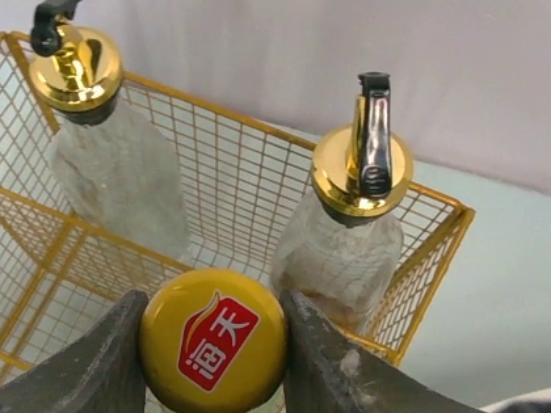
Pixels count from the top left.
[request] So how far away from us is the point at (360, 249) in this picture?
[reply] Around 24.2 centimeters.
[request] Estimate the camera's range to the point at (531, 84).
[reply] Around 43.6 centimeters.
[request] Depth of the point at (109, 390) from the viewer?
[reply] Around 8.4 centimeters.
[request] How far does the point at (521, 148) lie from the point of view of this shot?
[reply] Around 50.5 centimeters.
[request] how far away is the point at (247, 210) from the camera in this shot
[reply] Around 51.0 centimeters.
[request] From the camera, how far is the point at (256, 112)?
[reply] Around 55.3 centimeters.
